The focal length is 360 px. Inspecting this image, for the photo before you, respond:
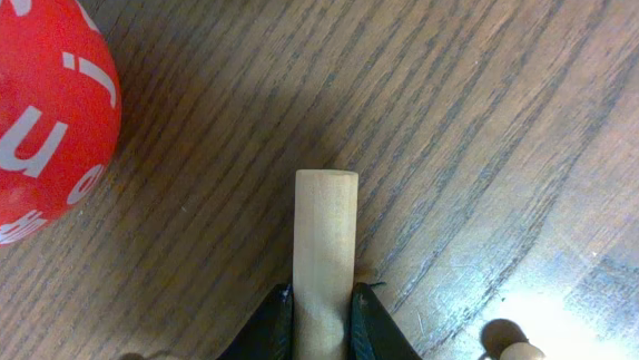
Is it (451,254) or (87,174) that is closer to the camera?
(87,174)

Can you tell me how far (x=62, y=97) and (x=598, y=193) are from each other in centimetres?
12.0

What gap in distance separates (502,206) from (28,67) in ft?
0.338

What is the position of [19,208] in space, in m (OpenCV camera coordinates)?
(-0.053, 0.005, 0.062)

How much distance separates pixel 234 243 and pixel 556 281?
8.6cm

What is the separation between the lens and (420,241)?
0.095 metres

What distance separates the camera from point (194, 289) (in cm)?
10.1

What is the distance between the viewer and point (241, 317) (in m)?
0.101

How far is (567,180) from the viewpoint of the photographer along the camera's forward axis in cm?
9.1

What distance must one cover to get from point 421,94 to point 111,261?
0.097 m

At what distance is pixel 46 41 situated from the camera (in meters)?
0.059

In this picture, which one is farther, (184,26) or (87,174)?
(184,26)

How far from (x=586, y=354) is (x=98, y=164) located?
0.127 meters

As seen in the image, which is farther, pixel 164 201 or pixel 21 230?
pixel 164 201

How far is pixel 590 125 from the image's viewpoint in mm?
90

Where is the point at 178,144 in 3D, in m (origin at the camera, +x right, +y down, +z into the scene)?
(-0.039, -0.010, 0.099)

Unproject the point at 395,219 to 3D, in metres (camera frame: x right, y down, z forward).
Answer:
(0.020, 0.010, 0.095)

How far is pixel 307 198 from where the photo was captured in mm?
84

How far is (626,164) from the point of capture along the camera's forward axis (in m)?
0.090

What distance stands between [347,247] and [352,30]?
0.180ft

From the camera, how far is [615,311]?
0.092m
